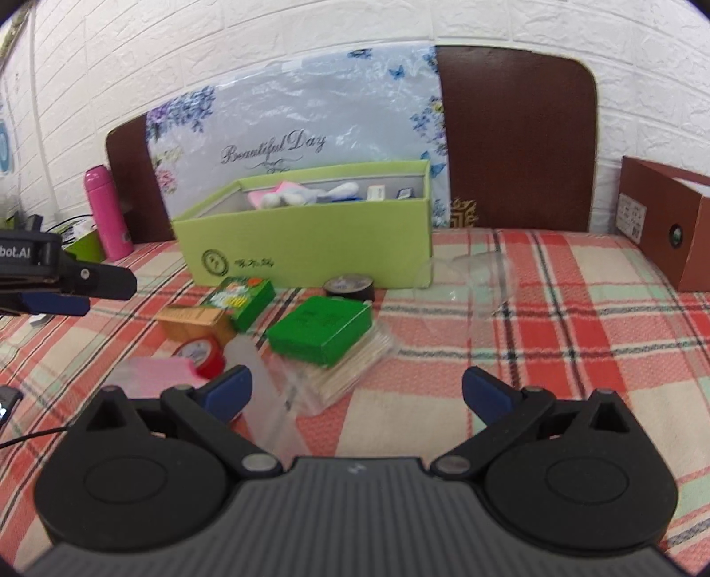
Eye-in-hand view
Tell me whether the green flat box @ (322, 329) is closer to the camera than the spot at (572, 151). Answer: Yes
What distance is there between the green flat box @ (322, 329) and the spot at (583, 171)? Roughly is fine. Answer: 38 cm
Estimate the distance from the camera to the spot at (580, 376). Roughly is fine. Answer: 19 cm
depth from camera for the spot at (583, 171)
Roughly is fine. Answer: 34 cm
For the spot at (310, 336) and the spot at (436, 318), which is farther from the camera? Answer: The spot at (436, 318)
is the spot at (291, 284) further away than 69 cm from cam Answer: No
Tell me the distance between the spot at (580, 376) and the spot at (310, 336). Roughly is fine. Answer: 20 cm
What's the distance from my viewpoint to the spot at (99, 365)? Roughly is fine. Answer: 27 cm
